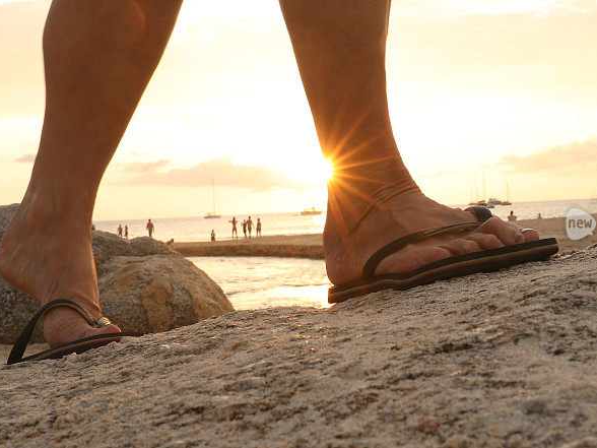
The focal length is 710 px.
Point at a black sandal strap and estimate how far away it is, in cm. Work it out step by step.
Pixel: (421, 236)
Edge pixels: (362, 267), (488, 210)
Size in pixels = sqrt((488 - 362)^2 + (267 - 210)^2) = 138 px
True size: about 15.7 cm
Depth = focal length * true size / size in pixels = 710 * 15.7 / 138 = 80.8 cm
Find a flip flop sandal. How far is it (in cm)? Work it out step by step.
Pixel: (442, 265)
Edge pixels: (328, 290), (555, 239)
Size in pixels = sqrt((555 - 328)^2 + (290 - 239)^2) = 233 px
True size: about 26.3 cm
Depth = focal length * true size / size in pixels = 710 * 26.3 / 233 = 80.1 cm
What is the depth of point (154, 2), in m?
0.888
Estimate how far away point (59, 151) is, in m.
0.868
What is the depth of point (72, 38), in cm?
85.6
